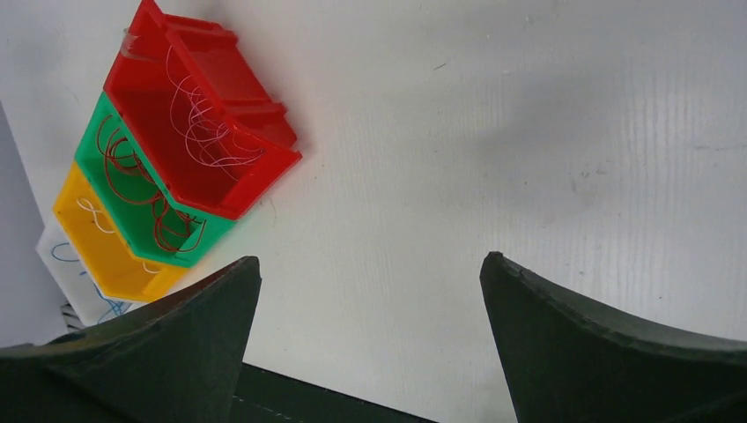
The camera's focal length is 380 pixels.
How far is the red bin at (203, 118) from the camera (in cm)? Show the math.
Actual size: about 13.2 cm
Edges: (138, 144), (250, 68)
Size in pixels = sqrt((250 - 138)^2 + (144 - 68)^2) = 135 px
Depth = focal length * actual size / size in pixels = 380 * 13.2 / 135 = 37.2 cm
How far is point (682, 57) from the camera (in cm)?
22.4
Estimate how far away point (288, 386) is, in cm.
50.0
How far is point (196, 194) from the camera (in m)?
0.381
